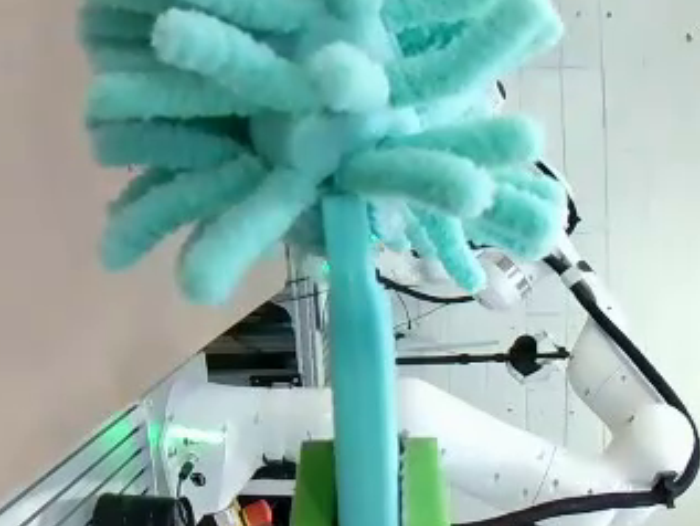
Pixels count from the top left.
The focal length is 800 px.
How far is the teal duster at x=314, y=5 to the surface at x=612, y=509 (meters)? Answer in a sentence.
The actual distance between the teal duster at x=314, y=5 and the surface at x=612, y=509 is close to 0.94 m.
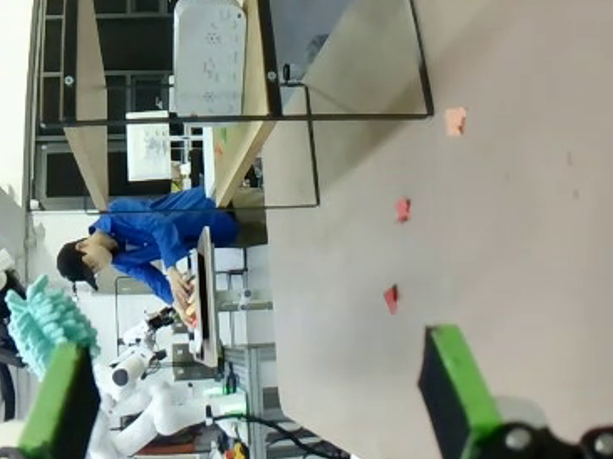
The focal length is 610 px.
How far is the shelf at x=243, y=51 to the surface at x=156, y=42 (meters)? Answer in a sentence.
The actual distance between the shelf at x=243, y=51 and the surface at x=156, y=42 is close to 5.27 m.
